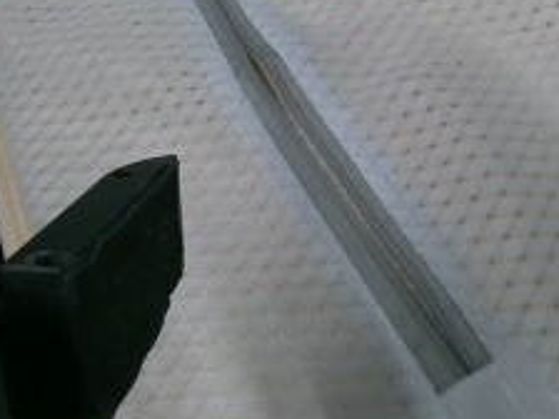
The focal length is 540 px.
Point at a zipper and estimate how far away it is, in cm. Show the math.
Location: (308, 128)
Endpoints: (269, 131), (311, 104)
Span in pixels = sqrt((311 - 269)^2 + (131 - 104)^2) = 50 px
Real span: about 1.6 cm
Distance = focal length * real span / span in pixels = 540 * 1.6 / 50 = 17.3 cm
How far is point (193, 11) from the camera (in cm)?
19.7
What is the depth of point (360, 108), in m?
0.172
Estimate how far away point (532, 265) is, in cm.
14.6
